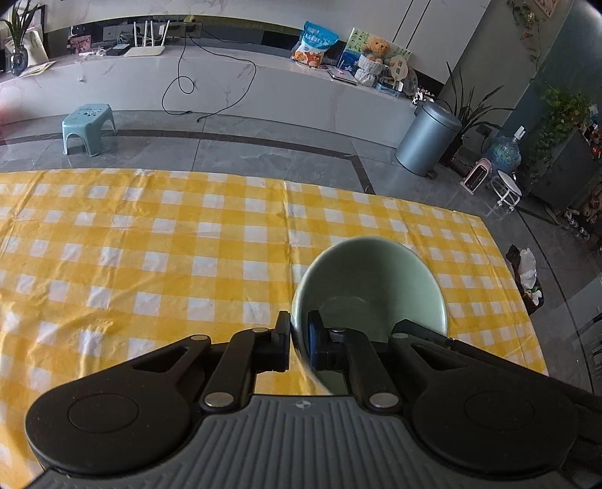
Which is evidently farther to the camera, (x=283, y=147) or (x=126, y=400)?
(x=283, y=147)

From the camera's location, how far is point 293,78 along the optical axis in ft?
3.708

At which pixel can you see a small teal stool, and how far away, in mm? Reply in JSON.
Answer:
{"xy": [88, 128], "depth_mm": 771}

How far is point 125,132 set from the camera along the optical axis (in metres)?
0.988

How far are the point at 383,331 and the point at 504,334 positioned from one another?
1.266ft

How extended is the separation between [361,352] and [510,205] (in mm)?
2170

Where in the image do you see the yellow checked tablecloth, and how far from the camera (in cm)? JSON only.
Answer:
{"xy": [151, 245], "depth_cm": 30.7}

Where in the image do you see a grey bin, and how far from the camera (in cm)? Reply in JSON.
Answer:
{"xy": [427, 143], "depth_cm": 128.1}

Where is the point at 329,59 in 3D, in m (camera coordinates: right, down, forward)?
(0.151, -1.047, 1.275)

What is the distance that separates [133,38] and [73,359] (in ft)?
4.949

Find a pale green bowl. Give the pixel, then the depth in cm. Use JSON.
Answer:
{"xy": [373, 278], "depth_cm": 17.7}

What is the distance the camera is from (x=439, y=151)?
130.0cm

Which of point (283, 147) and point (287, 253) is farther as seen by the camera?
point (283, 147)

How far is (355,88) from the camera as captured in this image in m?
1.208

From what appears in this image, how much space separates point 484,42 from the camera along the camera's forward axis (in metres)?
1.119

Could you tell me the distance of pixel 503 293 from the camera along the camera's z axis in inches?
17.75

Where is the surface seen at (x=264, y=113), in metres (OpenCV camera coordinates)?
(-0.183, -0.677, 1.260)

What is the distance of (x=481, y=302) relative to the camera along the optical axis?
0.417 metres

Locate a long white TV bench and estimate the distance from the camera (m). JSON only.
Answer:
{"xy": [226, 75], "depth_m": 1.065}

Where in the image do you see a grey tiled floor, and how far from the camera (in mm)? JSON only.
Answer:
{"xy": [263, 151], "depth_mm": 1141}

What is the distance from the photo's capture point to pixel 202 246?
329mm

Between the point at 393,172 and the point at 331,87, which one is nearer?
the point at 331,87

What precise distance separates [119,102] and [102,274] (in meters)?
1.259
